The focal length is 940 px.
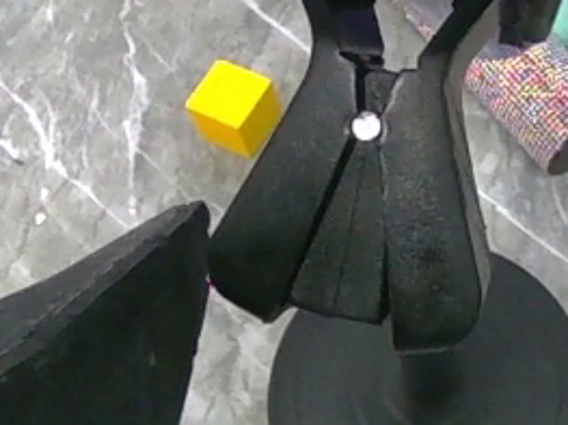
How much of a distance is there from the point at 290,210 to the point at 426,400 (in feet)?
0.635

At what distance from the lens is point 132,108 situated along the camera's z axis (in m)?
0.402

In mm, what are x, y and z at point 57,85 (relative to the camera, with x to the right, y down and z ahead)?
(-93, -55, 413)

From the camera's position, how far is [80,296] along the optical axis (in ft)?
0.364

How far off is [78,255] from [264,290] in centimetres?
25.1

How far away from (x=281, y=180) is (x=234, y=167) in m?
0.250

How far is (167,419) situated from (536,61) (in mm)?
245

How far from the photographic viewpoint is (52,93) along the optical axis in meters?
0.411

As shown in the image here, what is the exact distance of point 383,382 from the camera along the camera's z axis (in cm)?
31.8

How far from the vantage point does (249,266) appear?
13.6 centimetres

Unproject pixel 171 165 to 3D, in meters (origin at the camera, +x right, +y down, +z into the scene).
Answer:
(-0.043, -0.020, 0.387)

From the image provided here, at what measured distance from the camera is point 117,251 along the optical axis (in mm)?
129

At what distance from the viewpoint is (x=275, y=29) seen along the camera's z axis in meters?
0.410

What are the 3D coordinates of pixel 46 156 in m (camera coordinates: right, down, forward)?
(-0.093, -0.024, 0.398)

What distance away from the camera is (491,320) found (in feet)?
1.059

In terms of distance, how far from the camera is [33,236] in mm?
383
